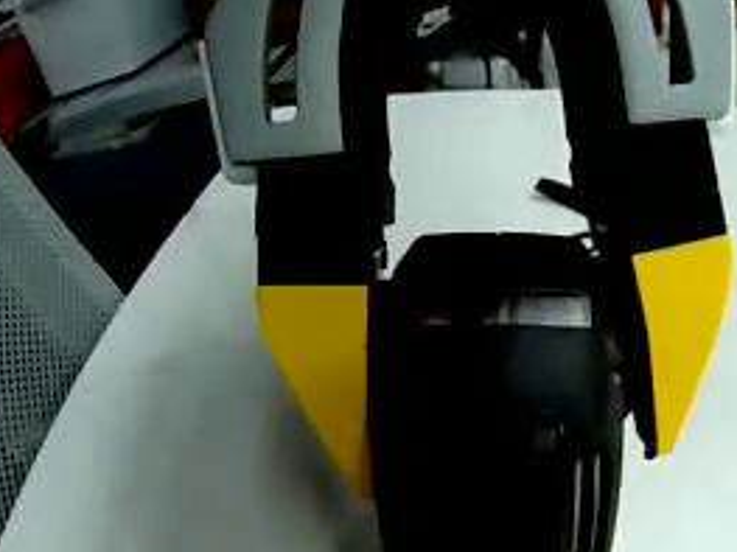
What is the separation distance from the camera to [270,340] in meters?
0.113

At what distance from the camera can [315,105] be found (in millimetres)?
105

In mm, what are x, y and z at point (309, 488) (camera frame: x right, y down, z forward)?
(-20, 65, 177)

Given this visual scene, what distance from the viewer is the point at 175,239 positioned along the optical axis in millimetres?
332

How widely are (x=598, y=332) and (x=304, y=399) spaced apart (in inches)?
2.25

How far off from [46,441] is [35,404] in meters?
0.045

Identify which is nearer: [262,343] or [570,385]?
[570,385]

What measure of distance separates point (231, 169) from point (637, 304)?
0.081m

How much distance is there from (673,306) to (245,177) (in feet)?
0.279

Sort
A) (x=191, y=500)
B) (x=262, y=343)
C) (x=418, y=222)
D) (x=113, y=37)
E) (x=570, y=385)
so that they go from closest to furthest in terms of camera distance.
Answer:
1. (x=570, y=385)
2. (x=191, y=500)
3. (x=262, y=343)
4. (x=418, y=222)
5. (x=113, y=37)

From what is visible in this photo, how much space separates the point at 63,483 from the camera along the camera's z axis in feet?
0.636

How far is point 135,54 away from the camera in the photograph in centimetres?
108.5

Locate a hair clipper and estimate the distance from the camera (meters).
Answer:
[500, 435], 0.089 meters

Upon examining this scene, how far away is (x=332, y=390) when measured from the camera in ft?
0.371

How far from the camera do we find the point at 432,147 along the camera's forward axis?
15.60 inches

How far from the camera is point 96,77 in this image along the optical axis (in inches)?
42.58

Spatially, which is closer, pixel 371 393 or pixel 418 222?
pixel 371 393

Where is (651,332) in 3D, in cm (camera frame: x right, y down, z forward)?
(5.4, 1.0, 10.4)
